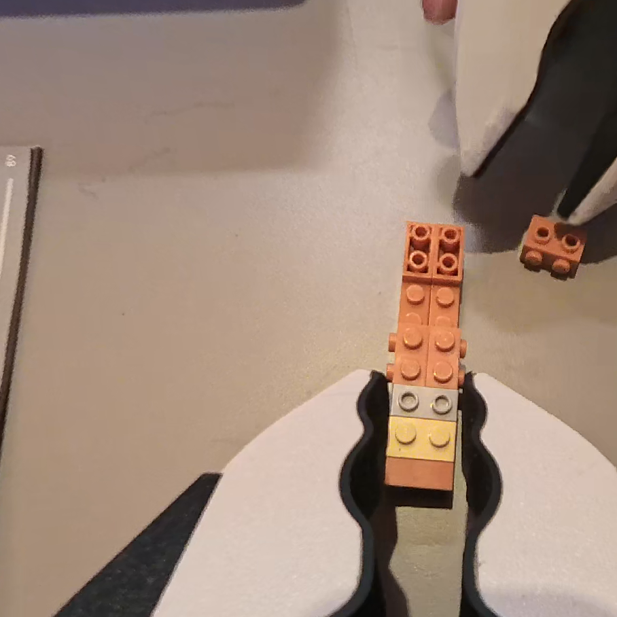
Say which is nearer to the lens: pixel (28, 155) or pixel (302, 355). Answer: pixel (302, 355)
Is pixel (48, 95) nearer than 100 millimetres to the camera or not? Answer: no
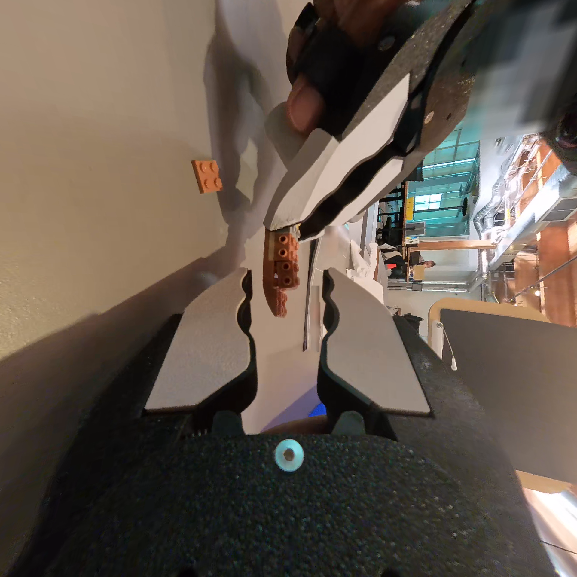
Say which is nearer to the lens: pixel (11, 262) or pixel (532, 271). Answer: pixel (11, 262)
Is pixel (218, 258) nearer than 300 millimetres to the camera or not? Answer: yes
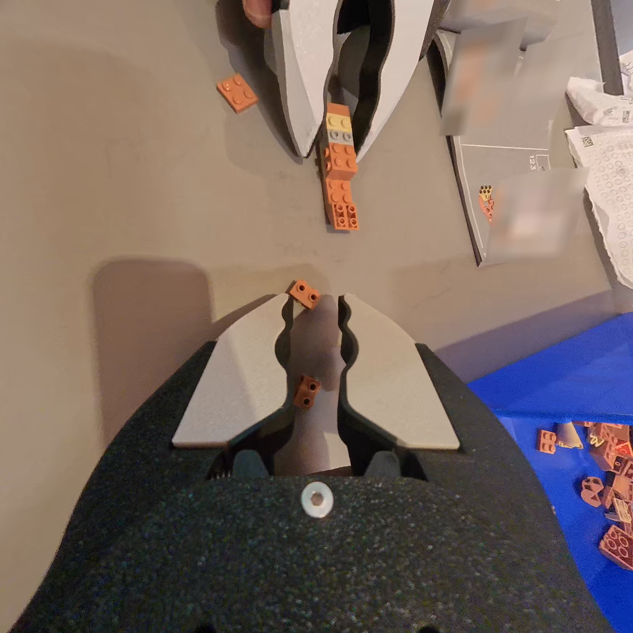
Say which is nearer to the lens: pixel (599, 132) or pixel (295, 75). Answer: pixel (295, 75)
Is pixel (16, 548) nearer than 200 millimetres to the camera or not? Answer: yes
